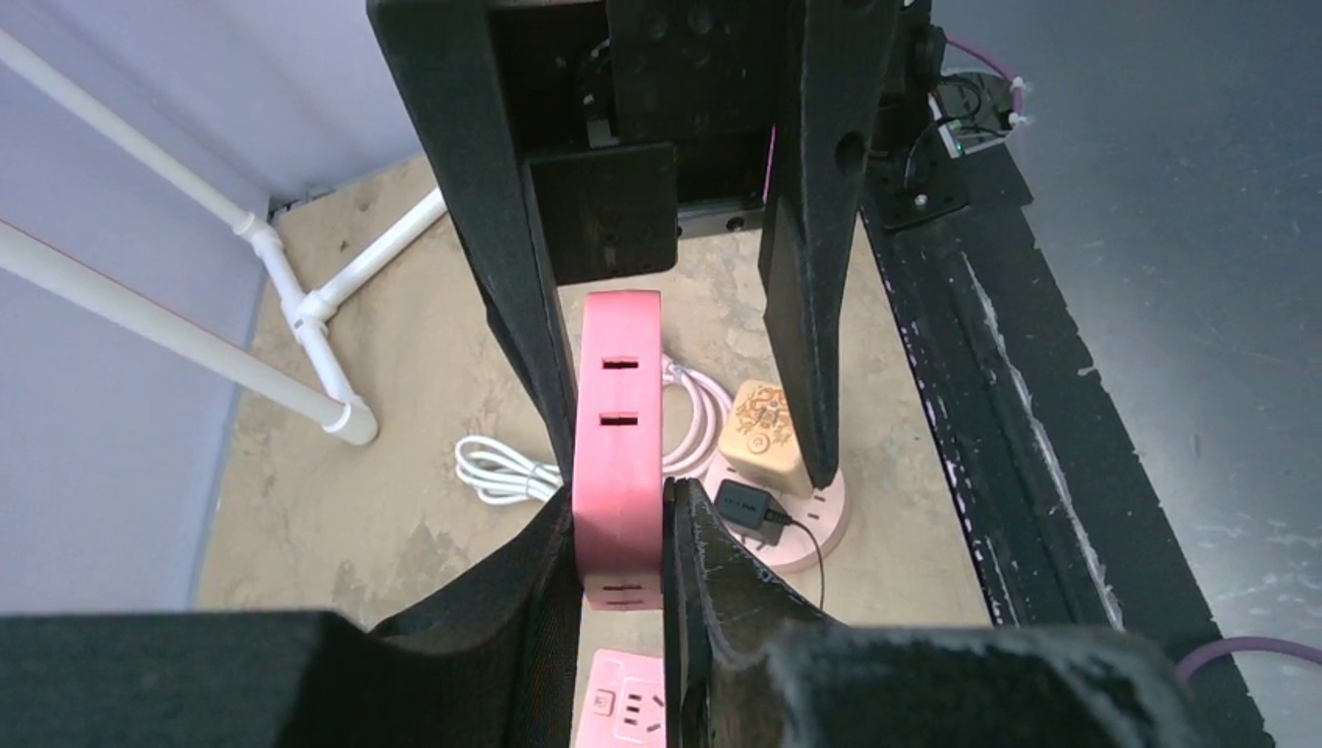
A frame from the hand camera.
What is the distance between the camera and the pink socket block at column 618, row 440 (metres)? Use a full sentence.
Relative to the camera, the pink socket block at column 618, row 440 sits at a depth of 0.13 m.
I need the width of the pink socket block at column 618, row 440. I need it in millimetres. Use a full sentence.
In reality, the pink socket block at column 618, row 440 is 15 mm wide.
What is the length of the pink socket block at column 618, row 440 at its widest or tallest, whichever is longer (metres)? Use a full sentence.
The estimated length of the pink socket block at column 618, row 440 is 0.07 m.
